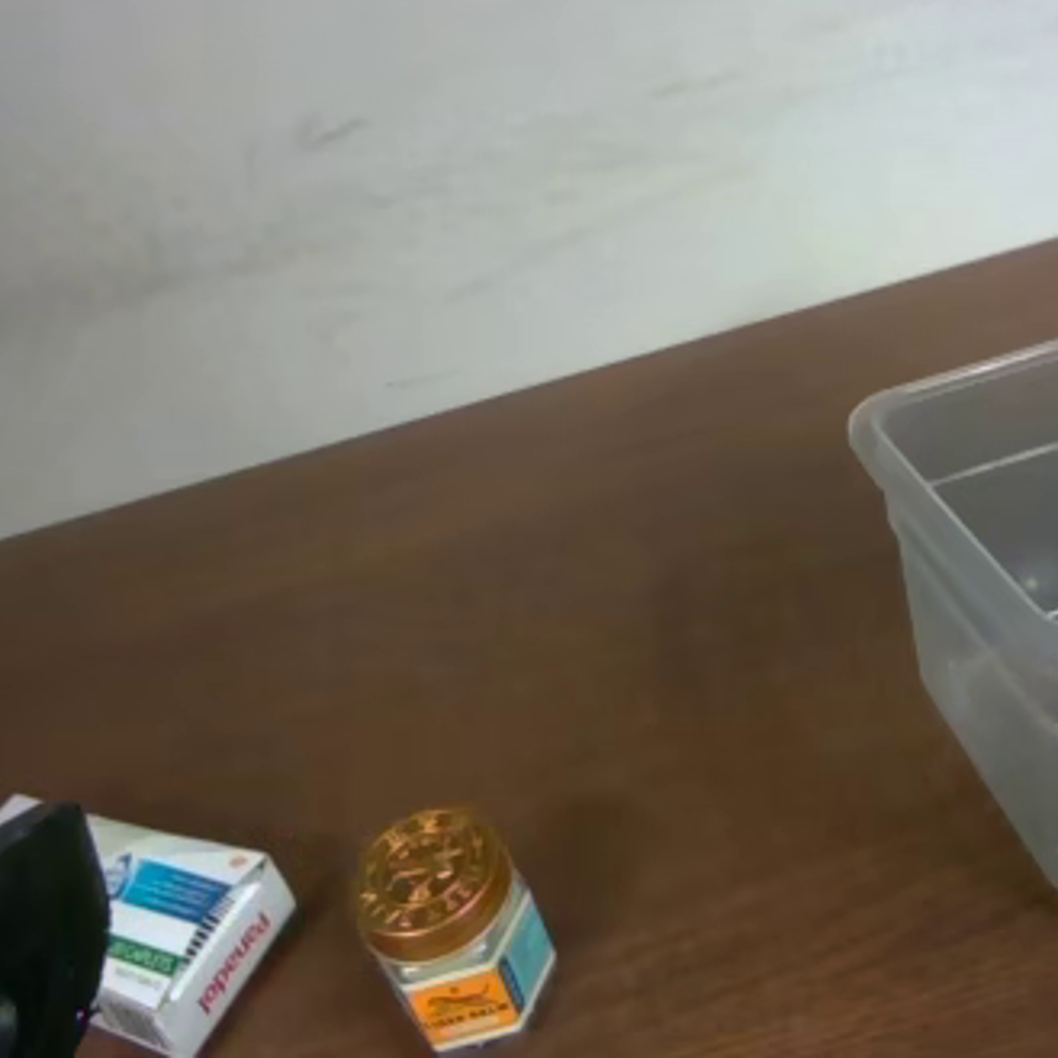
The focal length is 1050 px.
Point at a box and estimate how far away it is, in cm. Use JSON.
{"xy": [197, 892], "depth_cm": 30.2}
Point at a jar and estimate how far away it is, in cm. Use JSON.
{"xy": [445, 908], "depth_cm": 25.2}
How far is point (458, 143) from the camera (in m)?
0.563
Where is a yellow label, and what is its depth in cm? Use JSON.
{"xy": [461, 1008], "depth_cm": 26.2}
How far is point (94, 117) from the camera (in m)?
0.528
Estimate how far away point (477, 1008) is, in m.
0.262
